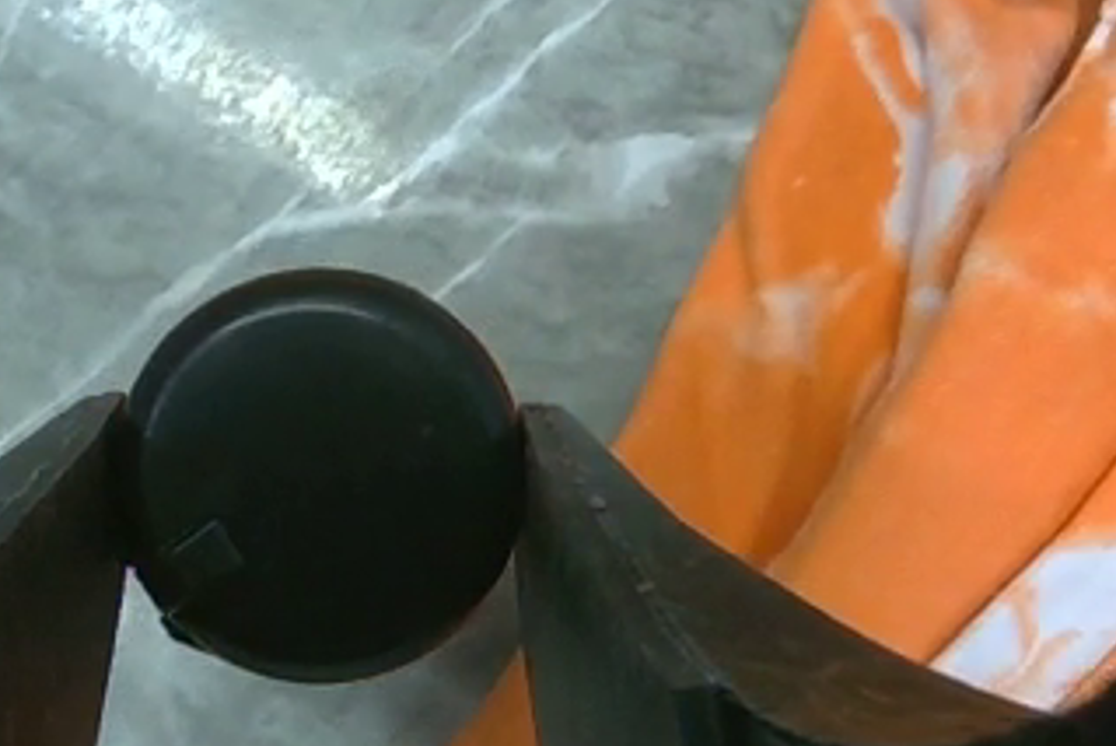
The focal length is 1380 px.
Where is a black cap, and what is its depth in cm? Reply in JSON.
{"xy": [327, 474], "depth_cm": 13.1}
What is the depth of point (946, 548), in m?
0.198
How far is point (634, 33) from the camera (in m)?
0.246
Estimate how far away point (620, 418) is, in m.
0.241
